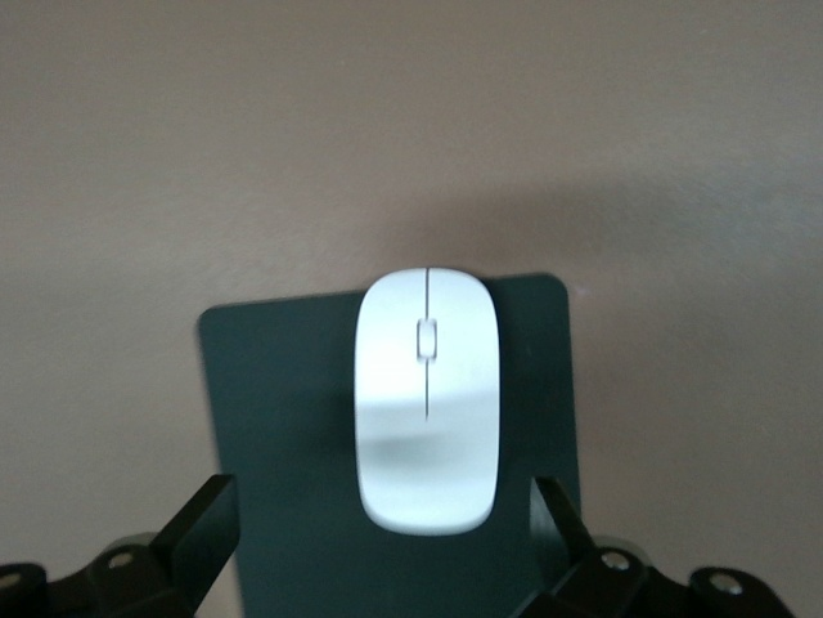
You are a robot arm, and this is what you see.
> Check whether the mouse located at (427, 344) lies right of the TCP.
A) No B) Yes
B
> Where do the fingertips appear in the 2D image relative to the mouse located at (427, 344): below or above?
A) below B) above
A
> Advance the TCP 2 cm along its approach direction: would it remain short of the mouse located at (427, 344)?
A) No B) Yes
B
